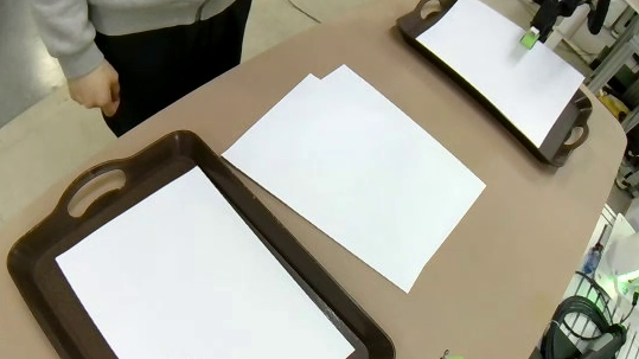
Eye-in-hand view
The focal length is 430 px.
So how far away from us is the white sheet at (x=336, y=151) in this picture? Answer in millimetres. approximately 581 mm
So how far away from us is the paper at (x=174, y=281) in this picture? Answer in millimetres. approximately 464 mm
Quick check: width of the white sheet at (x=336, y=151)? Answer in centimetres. approximately 30.2 cm
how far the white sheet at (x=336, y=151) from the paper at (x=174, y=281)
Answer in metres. approximately 0.279 m
